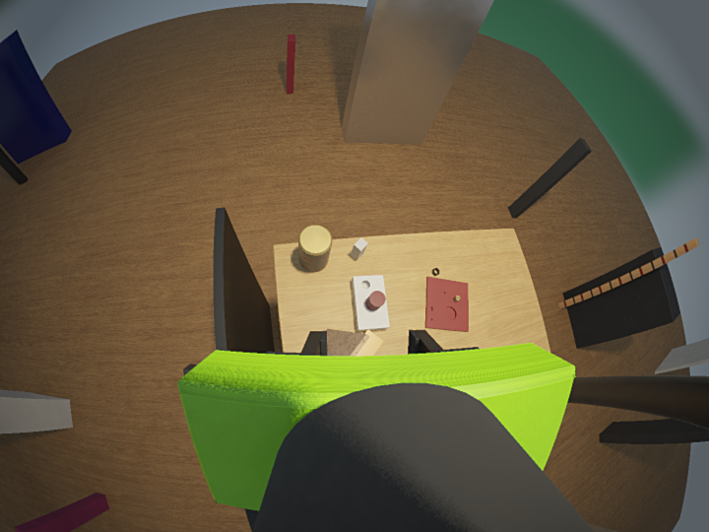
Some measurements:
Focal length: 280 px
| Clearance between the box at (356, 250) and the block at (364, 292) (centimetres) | 5.1 |
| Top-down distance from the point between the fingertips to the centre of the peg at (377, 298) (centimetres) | 19.1 |
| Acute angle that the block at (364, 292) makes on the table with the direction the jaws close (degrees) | 85 |
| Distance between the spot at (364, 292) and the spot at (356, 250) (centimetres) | 10.0 |
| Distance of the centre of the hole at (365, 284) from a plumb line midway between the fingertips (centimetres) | 21.9 |
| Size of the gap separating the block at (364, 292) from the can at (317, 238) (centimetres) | 7.0 |
